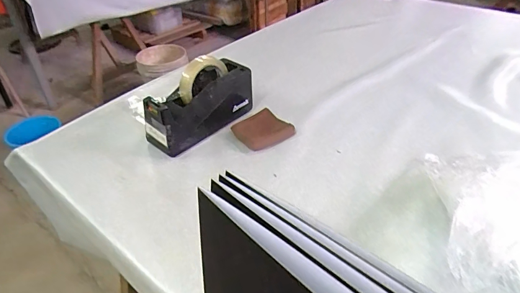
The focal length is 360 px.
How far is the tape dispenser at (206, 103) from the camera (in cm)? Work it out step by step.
Edges: (145, 135), (251, 77)
Actual size ≈ 21.1 cm
Size in pixels = sqrt((251 - 145)^2 + (135 - 77)^2) = 121 px
Distance = focal length * actual size / size in pixels = 360 * 21.1 / 121 = 62.8 cm
